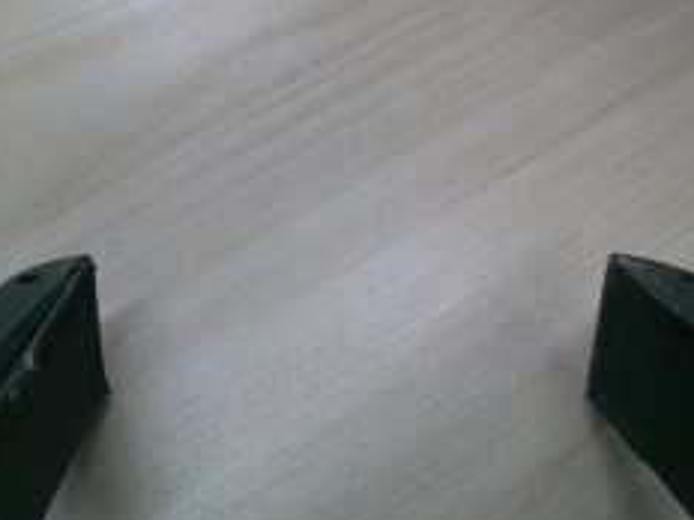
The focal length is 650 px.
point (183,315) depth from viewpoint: 0.107 m
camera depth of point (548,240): 0.121 m
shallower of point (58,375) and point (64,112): point (58,375)
